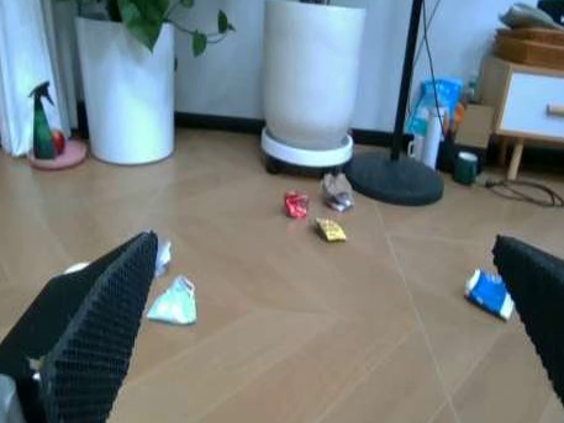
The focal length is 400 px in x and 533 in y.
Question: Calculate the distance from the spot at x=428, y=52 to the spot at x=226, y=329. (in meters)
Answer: 1.57

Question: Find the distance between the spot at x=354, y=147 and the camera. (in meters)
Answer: 2.08

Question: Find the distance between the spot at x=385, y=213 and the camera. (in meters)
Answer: 1.46

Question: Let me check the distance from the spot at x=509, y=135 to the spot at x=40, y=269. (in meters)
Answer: 1.83

